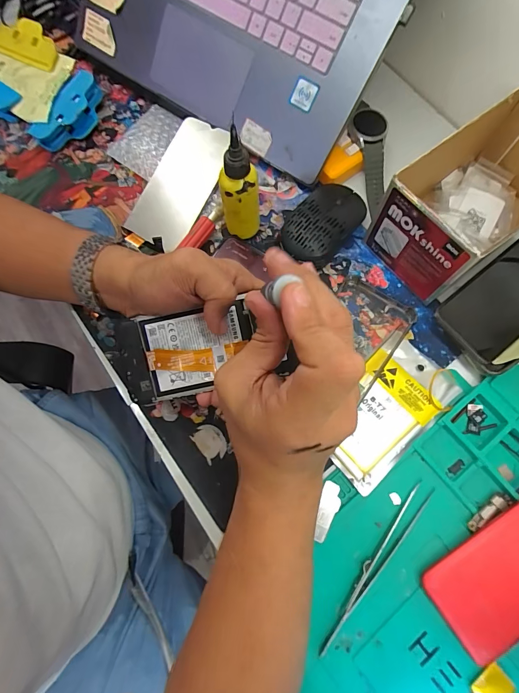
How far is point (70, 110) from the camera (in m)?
0.40
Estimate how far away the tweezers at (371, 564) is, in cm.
28.5
